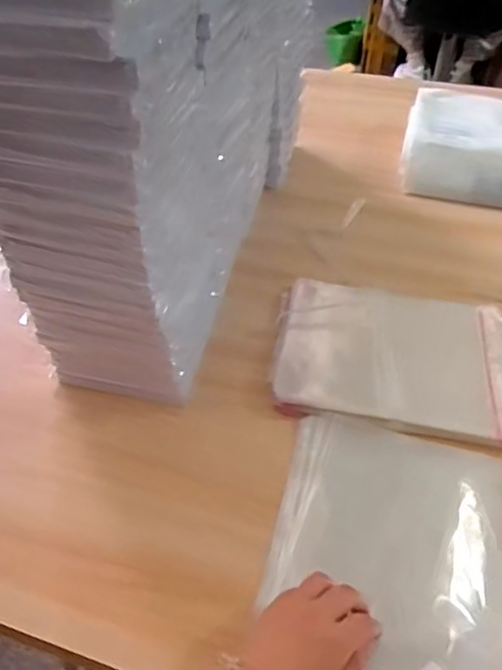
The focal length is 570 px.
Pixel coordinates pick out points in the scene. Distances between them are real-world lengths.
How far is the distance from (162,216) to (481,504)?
0.39 m

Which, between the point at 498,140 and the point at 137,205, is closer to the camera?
the point at 137,205

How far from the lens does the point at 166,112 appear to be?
0.41 m

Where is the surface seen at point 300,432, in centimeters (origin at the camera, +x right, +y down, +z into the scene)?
(5.0, 10.0, 61.0)

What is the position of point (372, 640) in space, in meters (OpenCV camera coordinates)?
(0.090, 0.229, 0.457)

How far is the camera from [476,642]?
19.02 inches

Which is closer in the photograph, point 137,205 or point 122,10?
point 122,10

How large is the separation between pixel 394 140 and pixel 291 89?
0.27 metres

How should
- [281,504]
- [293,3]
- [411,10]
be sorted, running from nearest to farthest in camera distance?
[281,504] < [293,3] < [411,10]

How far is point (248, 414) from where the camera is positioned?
0.64 m

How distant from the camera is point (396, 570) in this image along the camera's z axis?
1.745ft

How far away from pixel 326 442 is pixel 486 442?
158 mm

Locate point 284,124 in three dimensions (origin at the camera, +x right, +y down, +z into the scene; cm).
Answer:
(5.1, -32.5, 86.5)

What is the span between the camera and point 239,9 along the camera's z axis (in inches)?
21.44

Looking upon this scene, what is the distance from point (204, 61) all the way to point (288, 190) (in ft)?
1.52

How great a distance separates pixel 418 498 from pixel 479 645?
12.3cm

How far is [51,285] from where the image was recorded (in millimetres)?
530

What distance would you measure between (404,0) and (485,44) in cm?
44.4

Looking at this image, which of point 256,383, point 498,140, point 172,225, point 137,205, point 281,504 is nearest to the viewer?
point 137,205

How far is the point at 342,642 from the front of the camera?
16.96 inches

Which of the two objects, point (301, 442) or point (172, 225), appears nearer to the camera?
point (172, 225)

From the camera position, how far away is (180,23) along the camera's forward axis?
409 millimetres

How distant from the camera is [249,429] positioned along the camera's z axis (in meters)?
0.63
